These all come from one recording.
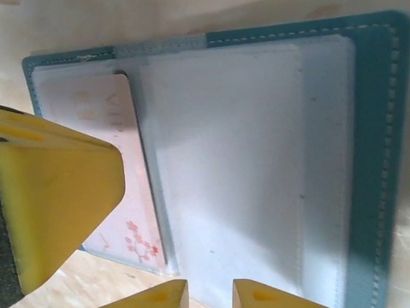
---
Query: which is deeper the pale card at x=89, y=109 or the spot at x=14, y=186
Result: The pale card at x=89, y=109.
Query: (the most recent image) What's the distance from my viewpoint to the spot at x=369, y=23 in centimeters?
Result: ~9 cm.
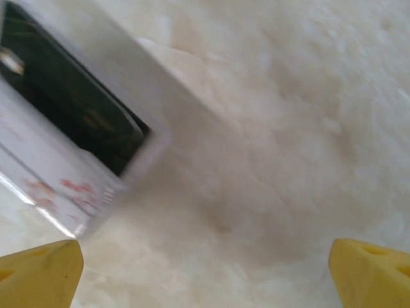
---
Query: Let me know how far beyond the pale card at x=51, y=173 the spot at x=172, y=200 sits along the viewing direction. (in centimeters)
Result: ~5 cm.
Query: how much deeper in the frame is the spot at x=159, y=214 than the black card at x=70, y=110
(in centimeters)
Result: ~5 cm.
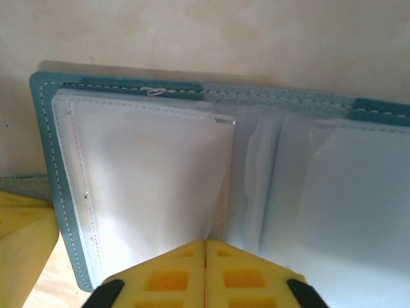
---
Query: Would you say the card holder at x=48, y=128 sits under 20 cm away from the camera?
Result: Yes.
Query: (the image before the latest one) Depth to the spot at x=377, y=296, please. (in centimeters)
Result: ~7 cm.
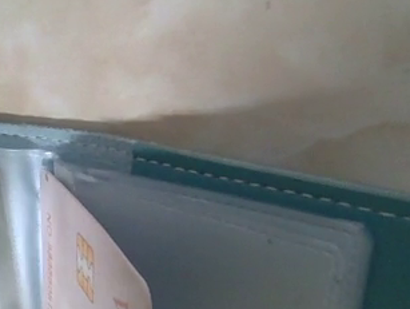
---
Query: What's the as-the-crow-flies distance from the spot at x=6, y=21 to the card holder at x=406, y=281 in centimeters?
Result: ~9 cm.
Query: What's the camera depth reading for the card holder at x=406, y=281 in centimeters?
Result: ~10 cm.
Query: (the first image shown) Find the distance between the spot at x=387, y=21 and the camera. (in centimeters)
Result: ~9 cm.
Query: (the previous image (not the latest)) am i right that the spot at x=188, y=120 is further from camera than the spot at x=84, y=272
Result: No.
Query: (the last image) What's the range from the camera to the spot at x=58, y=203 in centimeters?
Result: ~11 cm.
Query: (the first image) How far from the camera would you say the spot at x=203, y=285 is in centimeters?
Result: ~16 cm.
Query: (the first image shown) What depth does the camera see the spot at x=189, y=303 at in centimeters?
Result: ~16 cm.
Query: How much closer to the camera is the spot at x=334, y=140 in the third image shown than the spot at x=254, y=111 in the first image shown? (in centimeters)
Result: 4 cm.
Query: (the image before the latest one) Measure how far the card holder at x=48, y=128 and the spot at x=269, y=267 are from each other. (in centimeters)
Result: ~9 cm.
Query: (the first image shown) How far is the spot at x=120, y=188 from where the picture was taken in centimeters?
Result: ~10 cm.
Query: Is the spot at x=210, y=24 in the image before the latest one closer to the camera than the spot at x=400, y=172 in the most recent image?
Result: Yes.
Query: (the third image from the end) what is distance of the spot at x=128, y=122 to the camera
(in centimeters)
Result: ~12 cm.
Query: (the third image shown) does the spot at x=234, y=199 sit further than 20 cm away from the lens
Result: No.
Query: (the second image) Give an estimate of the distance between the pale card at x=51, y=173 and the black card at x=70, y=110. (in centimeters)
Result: ~3 cm.
